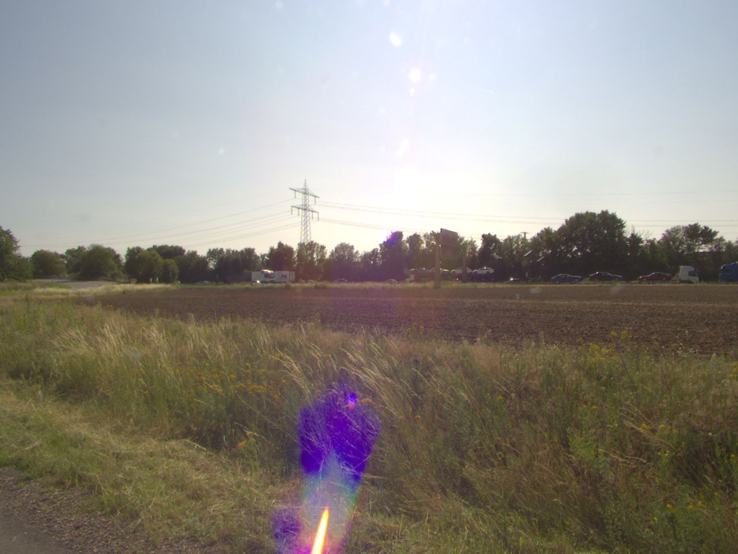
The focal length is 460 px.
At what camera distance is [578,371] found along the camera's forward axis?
552cm

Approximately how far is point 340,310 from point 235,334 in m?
9.37

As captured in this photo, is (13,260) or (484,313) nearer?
(484,313)

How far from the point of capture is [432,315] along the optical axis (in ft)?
50.3

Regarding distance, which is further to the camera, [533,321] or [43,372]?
[533,321]

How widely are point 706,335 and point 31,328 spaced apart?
15293 millimetres

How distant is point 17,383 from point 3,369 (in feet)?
4.52

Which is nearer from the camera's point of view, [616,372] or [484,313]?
[616,372]

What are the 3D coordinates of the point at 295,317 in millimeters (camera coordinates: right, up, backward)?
(-2375, -1265, -14760)

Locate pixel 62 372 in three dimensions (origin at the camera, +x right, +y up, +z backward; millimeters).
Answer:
(-5259, -1571, -7821)

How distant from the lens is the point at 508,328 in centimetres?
1124

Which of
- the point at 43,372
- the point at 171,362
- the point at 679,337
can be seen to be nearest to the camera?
the point at 171,362

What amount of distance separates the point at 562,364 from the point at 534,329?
6.15 meters

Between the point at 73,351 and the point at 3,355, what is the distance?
140 centimetres

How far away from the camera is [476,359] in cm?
631

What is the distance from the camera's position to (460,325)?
39.2 ft

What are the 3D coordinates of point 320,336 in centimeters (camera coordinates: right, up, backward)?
(-84, -99, -786)

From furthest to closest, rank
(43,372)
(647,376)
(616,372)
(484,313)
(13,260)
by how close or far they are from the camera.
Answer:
1. (13,260)
2. (484,313)
3. (43,372)
4. (616,372)
5. (647,376)

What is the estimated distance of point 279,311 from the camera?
17.0 m

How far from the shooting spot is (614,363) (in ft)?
17.9

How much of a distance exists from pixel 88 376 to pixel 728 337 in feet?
39.5

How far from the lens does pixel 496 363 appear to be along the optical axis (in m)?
5.99

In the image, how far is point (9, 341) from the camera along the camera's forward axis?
9.85 metres
